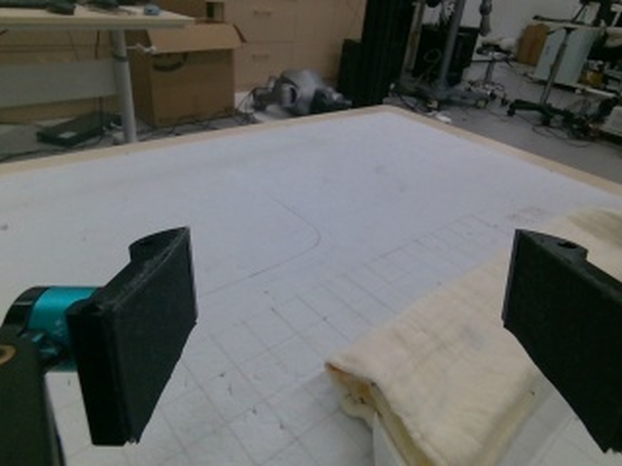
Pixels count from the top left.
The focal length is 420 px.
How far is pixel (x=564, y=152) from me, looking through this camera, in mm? 2793
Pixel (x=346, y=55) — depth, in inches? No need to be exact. 127
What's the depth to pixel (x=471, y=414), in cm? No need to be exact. 18
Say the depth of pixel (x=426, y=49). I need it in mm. 3870
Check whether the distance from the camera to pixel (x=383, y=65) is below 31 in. No
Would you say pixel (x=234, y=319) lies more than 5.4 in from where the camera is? Yes
